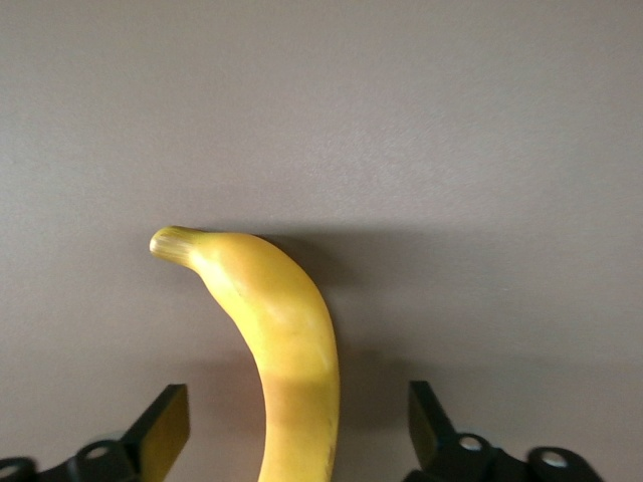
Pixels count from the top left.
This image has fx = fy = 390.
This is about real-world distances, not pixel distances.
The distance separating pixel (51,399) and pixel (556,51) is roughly 30.6 cm.
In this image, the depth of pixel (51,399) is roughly 21.2 cm.
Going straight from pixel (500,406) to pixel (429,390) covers 7.3 cm.
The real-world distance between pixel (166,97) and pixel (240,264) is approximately 9.2 cm.
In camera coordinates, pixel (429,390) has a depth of 14.0 cm.
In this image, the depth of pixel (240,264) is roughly 16.2 cm.
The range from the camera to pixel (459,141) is 17.7 cm.
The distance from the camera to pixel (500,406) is 18.9 cm.
